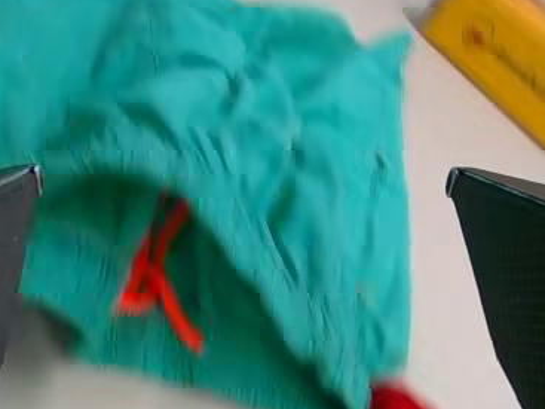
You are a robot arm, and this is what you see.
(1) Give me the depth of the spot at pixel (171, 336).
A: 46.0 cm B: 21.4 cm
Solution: B
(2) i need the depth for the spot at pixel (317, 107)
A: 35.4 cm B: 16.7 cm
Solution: A
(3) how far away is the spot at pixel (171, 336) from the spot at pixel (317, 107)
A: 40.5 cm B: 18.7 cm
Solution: B
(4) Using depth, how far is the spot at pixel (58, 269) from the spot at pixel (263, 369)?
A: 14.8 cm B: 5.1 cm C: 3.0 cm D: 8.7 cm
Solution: D
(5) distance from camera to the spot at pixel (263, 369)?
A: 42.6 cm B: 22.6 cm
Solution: B
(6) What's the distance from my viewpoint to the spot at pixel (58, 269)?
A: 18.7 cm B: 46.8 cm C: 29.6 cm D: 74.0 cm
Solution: A
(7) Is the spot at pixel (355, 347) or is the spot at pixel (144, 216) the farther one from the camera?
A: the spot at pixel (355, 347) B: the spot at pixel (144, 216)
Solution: A
